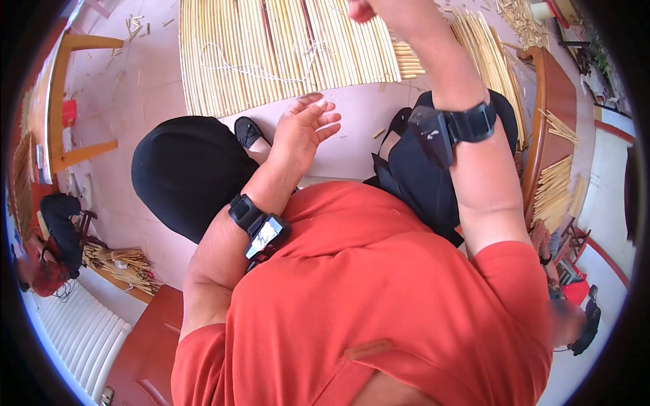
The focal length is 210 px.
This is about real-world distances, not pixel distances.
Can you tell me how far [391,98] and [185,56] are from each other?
56.5cm

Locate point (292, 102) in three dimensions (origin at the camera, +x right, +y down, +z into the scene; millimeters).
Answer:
(-51, -149, 313)

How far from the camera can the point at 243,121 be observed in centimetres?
57.4

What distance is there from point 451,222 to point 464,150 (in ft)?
0.478

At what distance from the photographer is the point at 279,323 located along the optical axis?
5.89 inches

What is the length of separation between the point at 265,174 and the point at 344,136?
42.1 cm

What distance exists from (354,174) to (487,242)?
1.702 ft

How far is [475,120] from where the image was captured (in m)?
0.152

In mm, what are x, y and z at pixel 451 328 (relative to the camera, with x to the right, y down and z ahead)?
(109, 115, 125)

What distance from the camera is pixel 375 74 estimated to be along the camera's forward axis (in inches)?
11.40

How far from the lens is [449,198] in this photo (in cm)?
28.5

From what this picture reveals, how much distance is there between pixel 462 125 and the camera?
167 millimetres

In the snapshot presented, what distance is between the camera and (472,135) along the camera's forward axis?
16.3 centimetres

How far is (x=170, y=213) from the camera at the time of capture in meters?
0.251

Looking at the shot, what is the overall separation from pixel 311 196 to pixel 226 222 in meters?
0.131

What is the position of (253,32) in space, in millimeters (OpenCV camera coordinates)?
(-121, -277, 262)

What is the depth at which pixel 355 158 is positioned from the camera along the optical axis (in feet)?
2.172

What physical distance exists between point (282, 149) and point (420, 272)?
22.4cm
